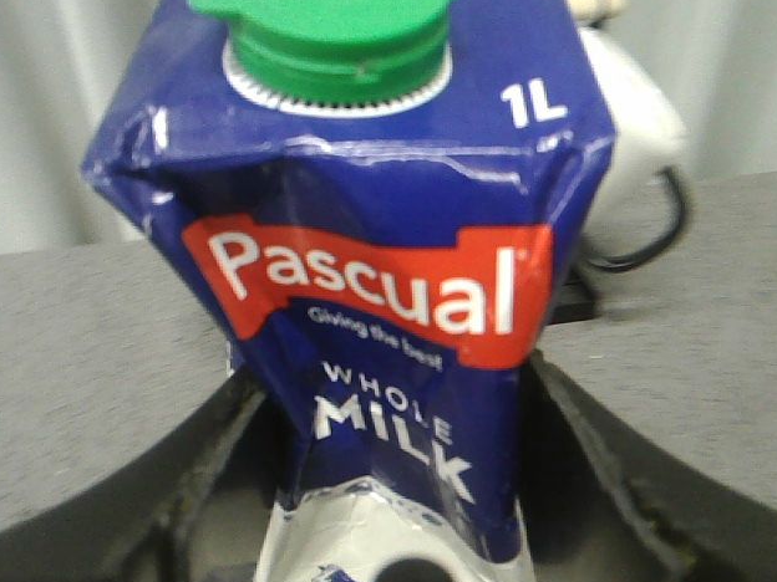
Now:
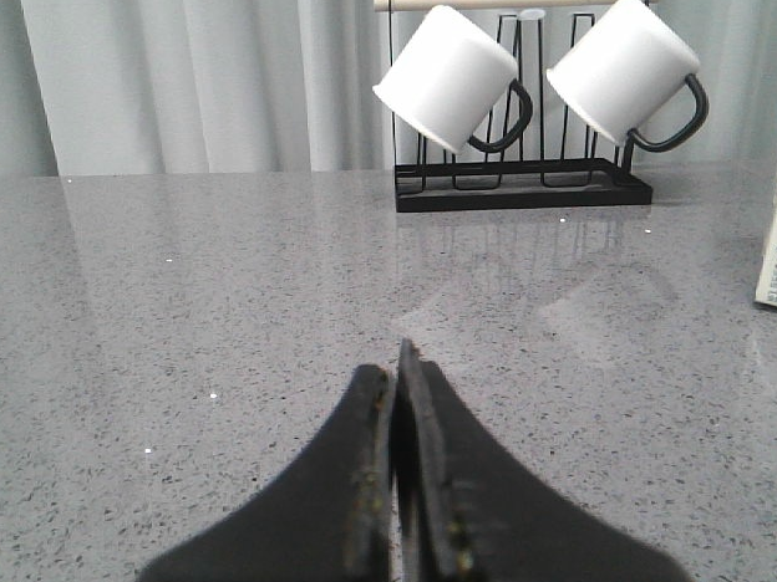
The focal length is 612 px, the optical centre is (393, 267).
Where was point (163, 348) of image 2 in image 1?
out of view
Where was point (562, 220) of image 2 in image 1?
hidden
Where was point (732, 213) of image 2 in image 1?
[691, 331]
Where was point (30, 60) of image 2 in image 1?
out of view
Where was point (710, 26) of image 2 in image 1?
[650, 11]
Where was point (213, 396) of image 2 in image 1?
out of view
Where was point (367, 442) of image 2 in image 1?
on the gripper
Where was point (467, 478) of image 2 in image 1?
on the gripper
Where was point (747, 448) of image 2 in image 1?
out of view
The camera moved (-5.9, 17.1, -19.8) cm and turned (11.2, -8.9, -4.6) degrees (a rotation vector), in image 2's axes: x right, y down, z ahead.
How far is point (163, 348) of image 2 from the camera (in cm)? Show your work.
Match in image 1: out of view, so can't triangulate
Depth ≈ 33.3 cm
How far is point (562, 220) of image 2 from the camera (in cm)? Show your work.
Match in image 1: hidden, so can't triangulate
Depth ≈ 51.9 cm
